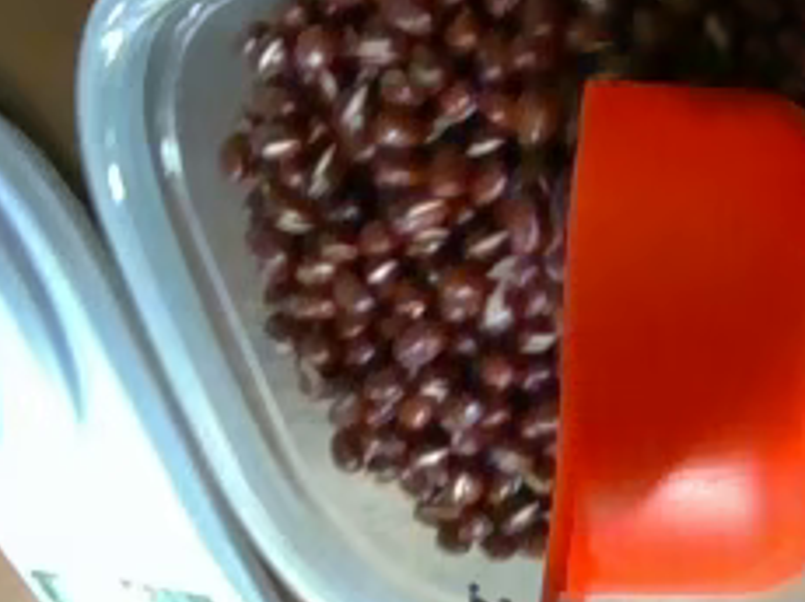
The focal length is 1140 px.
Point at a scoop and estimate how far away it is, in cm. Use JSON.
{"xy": [712, 232], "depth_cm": 11.5}
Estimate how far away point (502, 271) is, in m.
0.157
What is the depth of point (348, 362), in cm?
17.9
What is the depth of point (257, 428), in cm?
18.6
